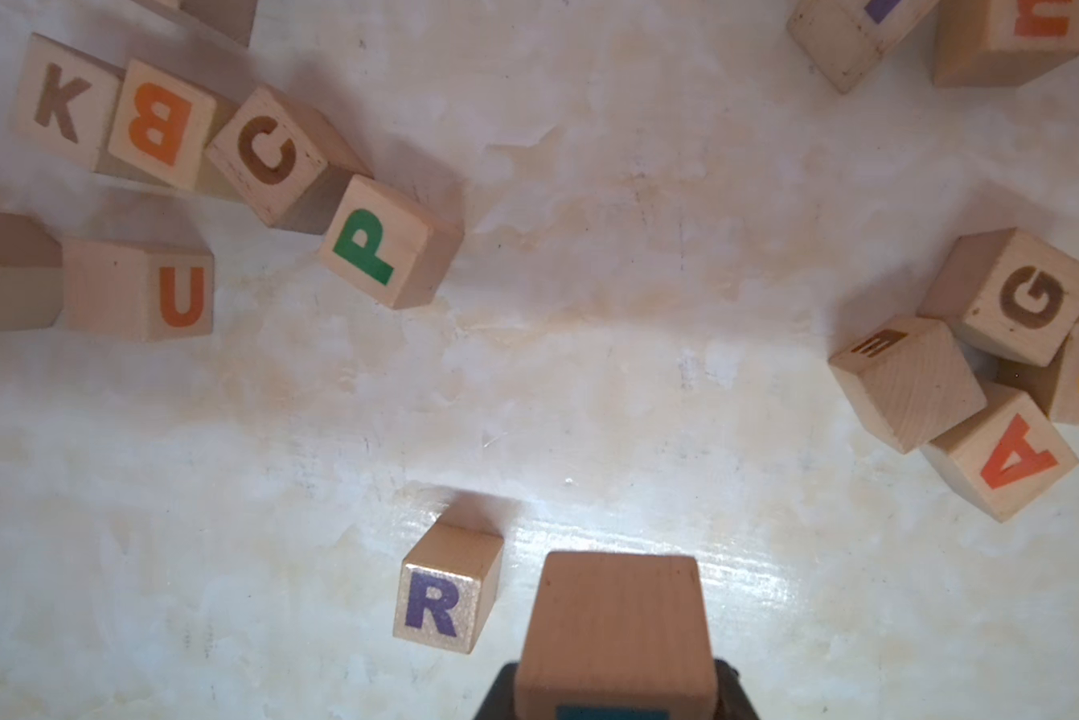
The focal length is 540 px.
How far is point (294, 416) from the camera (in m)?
0.214
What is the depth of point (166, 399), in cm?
21.6
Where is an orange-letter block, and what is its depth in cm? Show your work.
Location: (1003, 454)
Endpoints: (969, 418), (1036, 497)
Span in the image = sqrt((1036 - 969)^2 + (497 - 418)^2) = 104 px
Physical span ≈ 3.2 cm
Distance = focal length * physical span / span in the image = 540 * 3.2 / 104 = 16.6 cm
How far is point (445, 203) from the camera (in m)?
0.198
